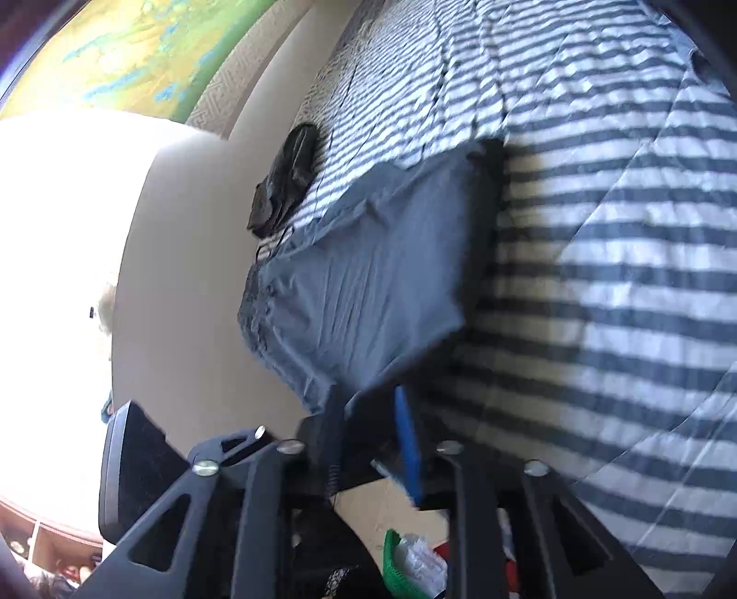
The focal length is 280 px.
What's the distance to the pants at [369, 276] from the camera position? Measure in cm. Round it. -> Approximately 24 cm.
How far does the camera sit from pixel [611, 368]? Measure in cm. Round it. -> The camera is 11 cm from pixel [611, 368].
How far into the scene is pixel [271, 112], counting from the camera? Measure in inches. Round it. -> It's about 30 in away.
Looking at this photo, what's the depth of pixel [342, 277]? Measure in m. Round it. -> Roughly 0.28 m from the viewpoint.
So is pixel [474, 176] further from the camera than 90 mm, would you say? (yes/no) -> Yes
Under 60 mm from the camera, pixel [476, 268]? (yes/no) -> No
